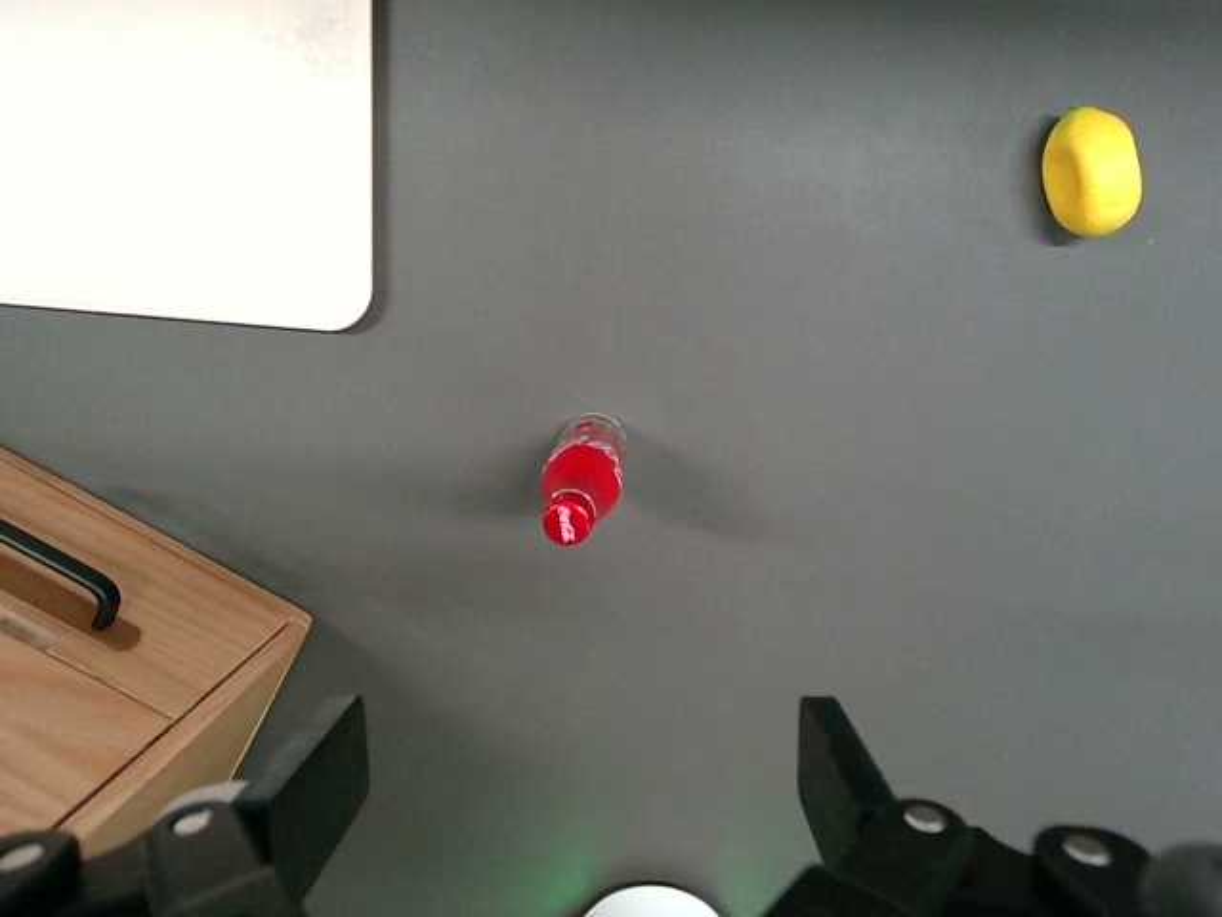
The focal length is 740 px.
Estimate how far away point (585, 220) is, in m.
0.55
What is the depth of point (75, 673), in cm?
45.7
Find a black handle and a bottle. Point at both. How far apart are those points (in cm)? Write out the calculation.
Black handle: pixel (20, 539), depth ≈ 48.4 cm
Bottle: pixel (583, 469), depth ≈ 45.3 cm
Offset in the image plane ≈ 37.9 cm
Depth offset = 48.4 - 45.3 = 3.1 cm
Distance = √(offset in the image plane² + depth offset²) = √(37.9² + 3.1²) = 38.0 cm
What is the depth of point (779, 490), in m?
0.59
